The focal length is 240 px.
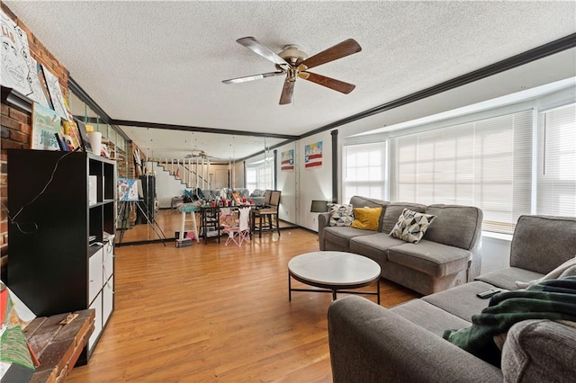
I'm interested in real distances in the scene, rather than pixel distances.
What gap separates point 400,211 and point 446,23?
2.23 m

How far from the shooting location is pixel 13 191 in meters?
1.50

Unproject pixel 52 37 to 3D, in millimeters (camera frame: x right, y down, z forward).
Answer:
(-1952, -1280, 1961)

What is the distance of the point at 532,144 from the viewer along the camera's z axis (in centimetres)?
249

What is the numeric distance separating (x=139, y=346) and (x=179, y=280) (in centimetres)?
120

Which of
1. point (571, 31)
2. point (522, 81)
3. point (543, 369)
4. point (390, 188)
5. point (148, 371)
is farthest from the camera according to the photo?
point (390, 188)

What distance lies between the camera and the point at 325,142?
5371 millimetres

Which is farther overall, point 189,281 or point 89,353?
point 189,281

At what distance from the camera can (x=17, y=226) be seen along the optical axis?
1.49 m

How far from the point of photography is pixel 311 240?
16.4 ft

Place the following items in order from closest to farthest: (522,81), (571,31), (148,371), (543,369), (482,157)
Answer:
(543,369) → (148,371) → (571,31) → (522,81) → (482,157)

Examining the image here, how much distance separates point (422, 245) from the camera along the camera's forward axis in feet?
8.72

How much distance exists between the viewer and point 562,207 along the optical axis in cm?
230

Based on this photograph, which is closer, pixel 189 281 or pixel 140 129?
pixel 189 281

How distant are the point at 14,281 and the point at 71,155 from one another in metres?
0.86

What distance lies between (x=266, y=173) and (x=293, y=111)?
9.23 feet

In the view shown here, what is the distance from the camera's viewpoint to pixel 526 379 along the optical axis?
20.2 inches

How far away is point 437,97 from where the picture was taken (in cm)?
309

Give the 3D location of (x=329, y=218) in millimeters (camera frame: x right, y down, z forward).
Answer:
(697, 457, 3939)

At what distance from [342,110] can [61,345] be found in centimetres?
418

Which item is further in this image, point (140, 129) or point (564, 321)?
point (140, 129)

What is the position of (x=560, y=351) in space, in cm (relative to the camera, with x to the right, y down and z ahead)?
(55, 33, 48)

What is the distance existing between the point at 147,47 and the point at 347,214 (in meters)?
3.32
